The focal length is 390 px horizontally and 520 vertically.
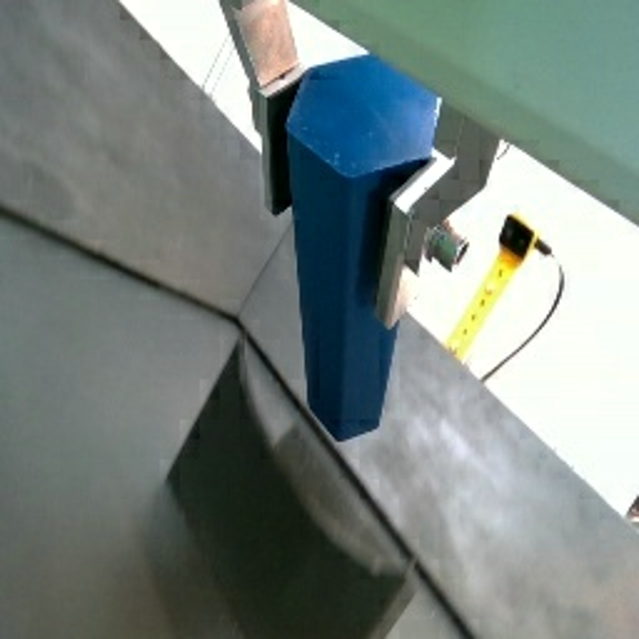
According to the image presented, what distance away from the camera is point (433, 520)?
1.244 ft

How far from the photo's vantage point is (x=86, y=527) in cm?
16.5

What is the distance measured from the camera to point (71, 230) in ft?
1.10

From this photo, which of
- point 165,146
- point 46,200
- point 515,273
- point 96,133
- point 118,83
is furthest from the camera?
point 515,273

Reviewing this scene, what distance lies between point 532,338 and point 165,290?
0.49m

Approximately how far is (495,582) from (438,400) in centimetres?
15.5

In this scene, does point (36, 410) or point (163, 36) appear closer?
point (36, 410)

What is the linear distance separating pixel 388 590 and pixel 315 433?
0.921ft

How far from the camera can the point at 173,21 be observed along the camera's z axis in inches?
36.05

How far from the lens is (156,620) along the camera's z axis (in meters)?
0.16

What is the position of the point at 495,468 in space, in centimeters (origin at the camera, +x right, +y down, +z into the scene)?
(19.7, 11.7, 41.6)

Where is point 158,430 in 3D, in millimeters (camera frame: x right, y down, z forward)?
(-97, 52, 247)

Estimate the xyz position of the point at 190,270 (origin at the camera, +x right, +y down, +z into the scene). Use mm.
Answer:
(-140, -45, 451)

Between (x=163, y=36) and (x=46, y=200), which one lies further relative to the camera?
(x=163, y=36)

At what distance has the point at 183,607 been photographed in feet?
0.56

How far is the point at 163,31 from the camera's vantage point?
2.987 feet

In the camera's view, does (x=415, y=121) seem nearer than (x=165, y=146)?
Yes

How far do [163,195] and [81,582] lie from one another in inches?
13.29

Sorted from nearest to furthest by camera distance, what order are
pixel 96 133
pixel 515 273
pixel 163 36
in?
pixel 96 133 → pixel 515 273 → pixel 163 36

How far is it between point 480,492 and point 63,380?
37.7cm

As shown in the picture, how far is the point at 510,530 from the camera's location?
1.242 feet

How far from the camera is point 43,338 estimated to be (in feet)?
0.76

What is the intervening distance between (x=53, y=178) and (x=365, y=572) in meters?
0.34
